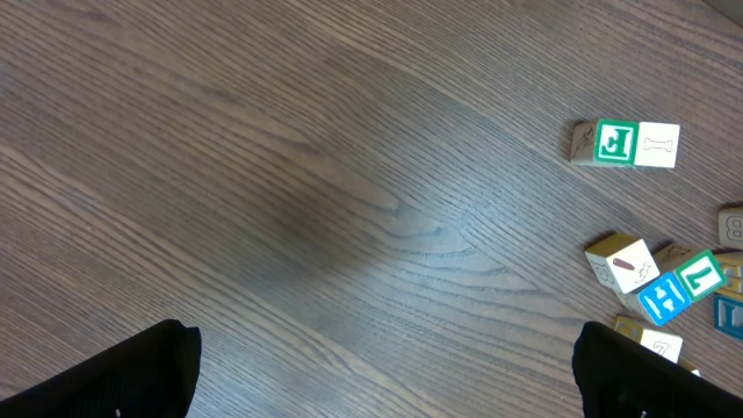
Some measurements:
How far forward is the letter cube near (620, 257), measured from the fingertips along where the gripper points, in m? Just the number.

0.157

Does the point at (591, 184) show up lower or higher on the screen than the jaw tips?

higher

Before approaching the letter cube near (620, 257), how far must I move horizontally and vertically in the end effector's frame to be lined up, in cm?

right by 17.9 and down by 7.7

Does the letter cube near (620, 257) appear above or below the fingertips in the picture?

above

